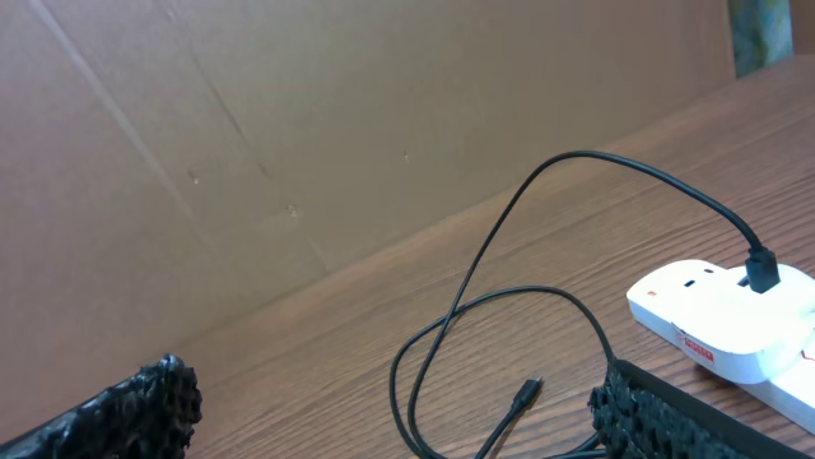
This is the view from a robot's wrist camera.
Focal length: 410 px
Can you see if the power strip at 743,330 is left of the fingertips? No.
How far in front of the tool tip does the power strip at 743,330 sit along the gripper's axis, ignoring sideways offset in cm? 10.6 cm along the approach axis.
